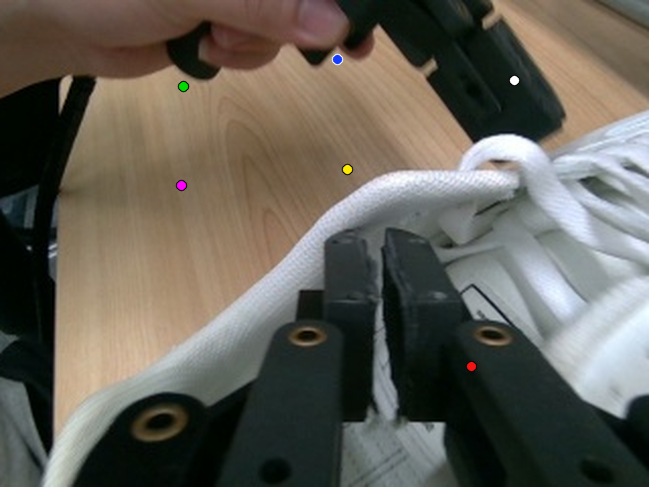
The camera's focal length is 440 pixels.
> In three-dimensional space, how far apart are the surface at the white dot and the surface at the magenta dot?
Roughly 20.3cm
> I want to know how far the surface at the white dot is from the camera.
Roughly 13.1cm
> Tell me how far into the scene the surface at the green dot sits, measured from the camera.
Roughly 33.5cm
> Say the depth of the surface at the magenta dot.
Roughly 27.2cm
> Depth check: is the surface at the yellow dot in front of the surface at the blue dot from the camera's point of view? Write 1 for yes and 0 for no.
1
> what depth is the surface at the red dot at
Roughly 6.5cm
